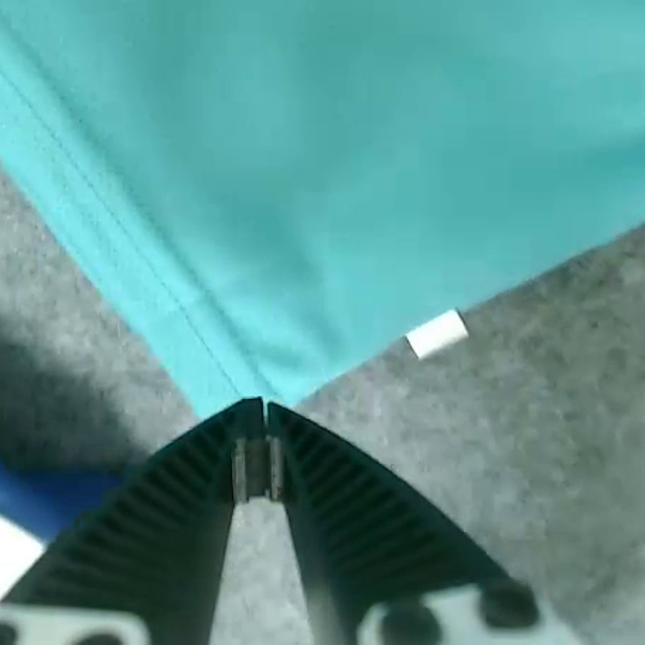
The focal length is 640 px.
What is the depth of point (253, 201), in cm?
15.0
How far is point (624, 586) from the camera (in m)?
0.216
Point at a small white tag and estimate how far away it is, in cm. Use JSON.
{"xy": [436, 334], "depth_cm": 16.9}
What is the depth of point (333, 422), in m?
0.180
